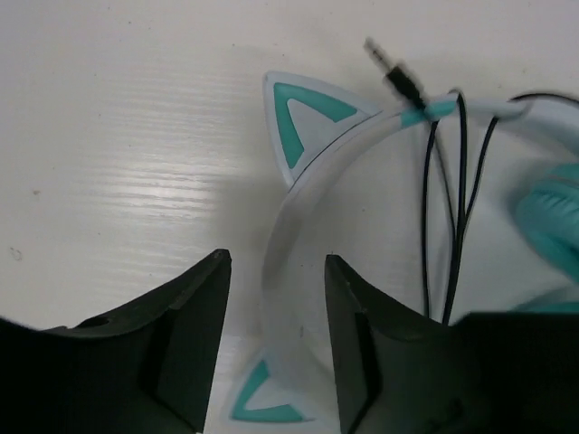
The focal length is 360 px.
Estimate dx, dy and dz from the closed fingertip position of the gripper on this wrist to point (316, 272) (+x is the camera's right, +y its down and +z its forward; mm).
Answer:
(20, 11, 41)

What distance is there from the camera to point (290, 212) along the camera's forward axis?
0.14m

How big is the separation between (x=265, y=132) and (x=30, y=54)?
11.8 cm

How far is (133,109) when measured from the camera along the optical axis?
17.5cm

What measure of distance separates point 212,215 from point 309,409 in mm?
108

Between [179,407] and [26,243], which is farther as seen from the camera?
[26,243]

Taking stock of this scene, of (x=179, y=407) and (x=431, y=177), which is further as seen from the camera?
(x=431, y=177)

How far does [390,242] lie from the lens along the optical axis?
0.19 m

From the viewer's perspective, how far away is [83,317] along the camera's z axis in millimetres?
187

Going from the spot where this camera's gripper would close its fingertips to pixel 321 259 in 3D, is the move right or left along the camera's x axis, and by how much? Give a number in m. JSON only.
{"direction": "right", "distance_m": 0.023}

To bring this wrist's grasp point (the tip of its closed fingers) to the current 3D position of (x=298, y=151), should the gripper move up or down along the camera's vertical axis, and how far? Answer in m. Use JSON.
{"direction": "up", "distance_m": 0.043}

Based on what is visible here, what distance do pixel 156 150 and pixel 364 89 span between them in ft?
0.36

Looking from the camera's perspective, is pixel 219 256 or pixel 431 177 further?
pixel 431 177

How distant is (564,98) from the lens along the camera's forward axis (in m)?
0.18

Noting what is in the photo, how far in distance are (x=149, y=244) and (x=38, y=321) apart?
2.88 inches

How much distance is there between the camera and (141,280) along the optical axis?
187mm

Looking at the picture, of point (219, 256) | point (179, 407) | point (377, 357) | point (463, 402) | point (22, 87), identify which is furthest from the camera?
point (22, 87)

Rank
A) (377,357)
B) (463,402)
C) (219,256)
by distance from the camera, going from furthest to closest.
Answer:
(219,256)
(377,357)
(463,402)

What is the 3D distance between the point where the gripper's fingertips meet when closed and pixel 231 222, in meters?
0.05

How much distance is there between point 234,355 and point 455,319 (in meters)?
0.12

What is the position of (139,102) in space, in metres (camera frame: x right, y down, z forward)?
(-0.074, -0.058, 0.175)

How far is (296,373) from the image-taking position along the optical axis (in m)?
0.18

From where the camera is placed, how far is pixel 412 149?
0.18m

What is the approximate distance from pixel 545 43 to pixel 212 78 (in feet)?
0.57

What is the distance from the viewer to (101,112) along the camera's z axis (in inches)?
6.86

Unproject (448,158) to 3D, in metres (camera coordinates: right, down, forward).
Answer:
(0.084, -0.033, 0.187)

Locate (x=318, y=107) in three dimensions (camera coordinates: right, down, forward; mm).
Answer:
(11, -44, 139)
